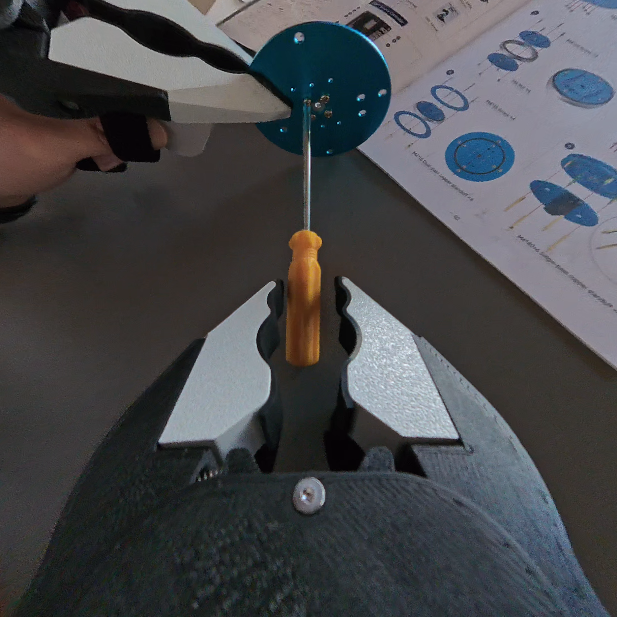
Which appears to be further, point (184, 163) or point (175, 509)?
point (184, 163)

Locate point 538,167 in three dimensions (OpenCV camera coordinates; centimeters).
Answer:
(13.8, -8.5, 15.9)

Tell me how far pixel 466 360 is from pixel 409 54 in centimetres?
22.3

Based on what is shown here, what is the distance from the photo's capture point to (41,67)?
4.11 inches

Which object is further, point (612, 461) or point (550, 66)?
point (550, 66)

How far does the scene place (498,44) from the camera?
19.3 cm

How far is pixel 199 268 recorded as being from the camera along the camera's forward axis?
0.596 ft

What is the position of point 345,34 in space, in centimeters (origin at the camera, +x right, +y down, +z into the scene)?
(1.7, -12.5, 12.2)

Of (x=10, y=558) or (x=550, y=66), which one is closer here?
(x=10, y=558)

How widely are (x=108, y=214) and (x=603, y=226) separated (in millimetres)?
321

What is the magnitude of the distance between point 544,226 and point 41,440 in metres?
0.311

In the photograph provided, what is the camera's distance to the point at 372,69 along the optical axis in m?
0.136

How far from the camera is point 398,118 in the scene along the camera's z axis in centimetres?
19.0

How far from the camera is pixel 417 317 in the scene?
14.6 centimetres

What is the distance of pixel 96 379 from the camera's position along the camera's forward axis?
169 millimetres

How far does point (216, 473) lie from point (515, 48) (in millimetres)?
308

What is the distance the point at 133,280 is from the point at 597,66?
1.114ft

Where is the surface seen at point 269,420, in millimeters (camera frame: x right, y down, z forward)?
(-10, 30, 73)

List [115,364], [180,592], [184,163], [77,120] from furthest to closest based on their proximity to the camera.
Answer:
[184,163], [115,364], [77,120], [180,592]

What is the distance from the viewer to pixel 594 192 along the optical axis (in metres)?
0.148

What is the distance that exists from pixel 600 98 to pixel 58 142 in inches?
12.48

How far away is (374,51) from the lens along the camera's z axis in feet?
0.421

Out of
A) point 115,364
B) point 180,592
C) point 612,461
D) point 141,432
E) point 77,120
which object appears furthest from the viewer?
point 115,364
